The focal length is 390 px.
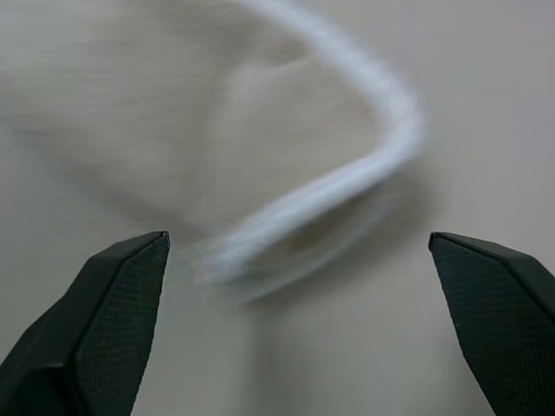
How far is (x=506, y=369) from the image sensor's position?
73mm

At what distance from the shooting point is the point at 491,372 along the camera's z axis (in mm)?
77

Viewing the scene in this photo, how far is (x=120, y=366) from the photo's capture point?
6.8 centimetres

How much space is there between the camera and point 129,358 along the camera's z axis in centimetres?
7.2

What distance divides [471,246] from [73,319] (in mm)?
79

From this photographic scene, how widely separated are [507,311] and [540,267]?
0.41 inches

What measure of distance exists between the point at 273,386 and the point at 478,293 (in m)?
0.077

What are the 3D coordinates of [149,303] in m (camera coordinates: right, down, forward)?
(-0.029, 0.022, 0.088)

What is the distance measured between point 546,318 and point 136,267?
0.240 feet

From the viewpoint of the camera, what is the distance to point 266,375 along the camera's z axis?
13.1 cm

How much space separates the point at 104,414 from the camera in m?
0.062

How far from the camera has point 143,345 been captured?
0.082 meters

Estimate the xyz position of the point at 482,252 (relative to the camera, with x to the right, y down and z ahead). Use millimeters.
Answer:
(42, 9, 81)

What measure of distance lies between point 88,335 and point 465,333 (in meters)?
0.077

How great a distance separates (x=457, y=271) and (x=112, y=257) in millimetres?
76

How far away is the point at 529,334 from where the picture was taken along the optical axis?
0.220ft

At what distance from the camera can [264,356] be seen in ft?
0.434

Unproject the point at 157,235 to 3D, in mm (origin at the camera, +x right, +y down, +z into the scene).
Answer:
(-30, 7, 94)
